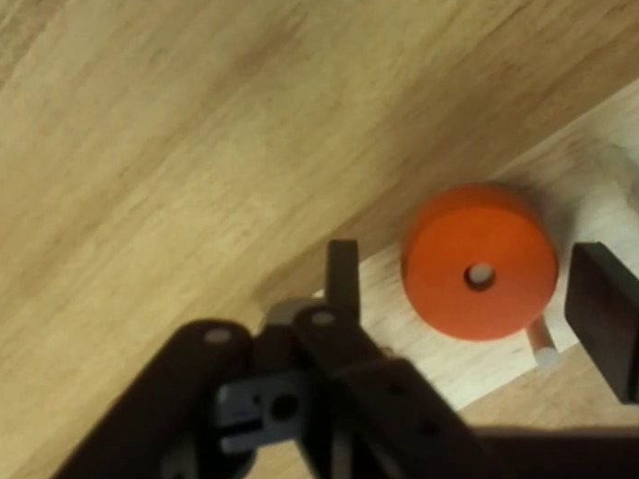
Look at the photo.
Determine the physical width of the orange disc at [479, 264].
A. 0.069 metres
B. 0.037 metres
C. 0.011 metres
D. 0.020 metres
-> B.
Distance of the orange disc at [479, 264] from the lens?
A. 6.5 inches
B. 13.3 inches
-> A.
